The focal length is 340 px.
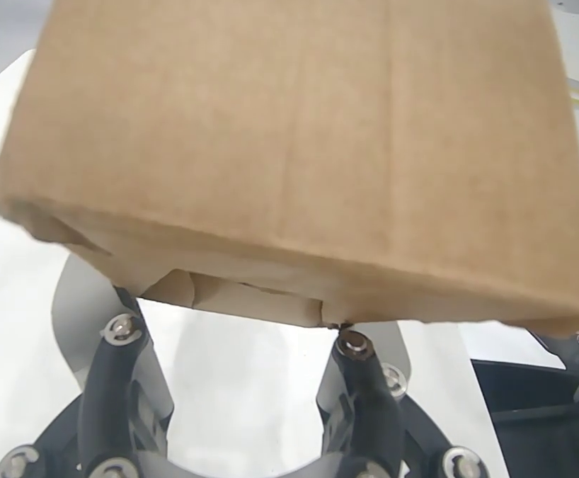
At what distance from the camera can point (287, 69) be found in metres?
0.051

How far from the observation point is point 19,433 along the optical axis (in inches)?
7.23

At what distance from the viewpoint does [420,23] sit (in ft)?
0.195

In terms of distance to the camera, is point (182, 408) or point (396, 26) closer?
point (396, 26)

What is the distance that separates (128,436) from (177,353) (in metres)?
0.205

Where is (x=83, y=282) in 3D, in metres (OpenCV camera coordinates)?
(-0.059, 0.012, 0.090)

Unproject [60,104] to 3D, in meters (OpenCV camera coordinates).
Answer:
(-0.030, -0.018, 0.042)

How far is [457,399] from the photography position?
0.304 metres

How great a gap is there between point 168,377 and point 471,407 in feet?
0.855

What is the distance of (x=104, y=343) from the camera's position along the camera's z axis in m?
0.079

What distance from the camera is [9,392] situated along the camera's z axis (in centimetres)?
19.7

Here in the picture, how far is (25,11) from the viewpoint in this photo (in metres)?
1.907

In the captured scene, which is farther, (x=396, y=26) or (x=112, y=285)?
(x=112, y=285)

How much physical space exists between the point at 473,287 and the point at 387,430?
0.143 ft

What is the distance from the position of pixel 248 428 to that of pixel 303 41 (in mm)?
246

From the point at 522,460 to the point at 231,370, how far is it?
60.7 centimetres

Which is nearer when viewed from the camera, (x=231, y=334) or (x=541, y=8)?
(x=541, y=8)

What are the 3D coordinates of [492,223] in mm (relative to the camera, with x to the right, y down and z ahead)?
(29, -2, 51)

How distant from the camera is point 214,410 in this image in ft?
0.766

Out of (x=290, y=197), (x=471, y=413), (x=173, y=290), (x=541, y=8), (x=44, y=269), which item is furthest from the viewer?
(x=471, y=413)

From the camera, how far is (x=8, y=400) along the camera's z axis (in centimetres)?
19.3

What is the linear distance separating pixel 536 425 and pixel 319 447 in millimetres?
581

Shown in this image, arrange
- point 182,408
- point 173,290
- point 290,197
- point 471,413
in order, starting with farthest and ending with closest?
1. point 471,413
2. point 182,408
3. point 173,290
4. point 290,197
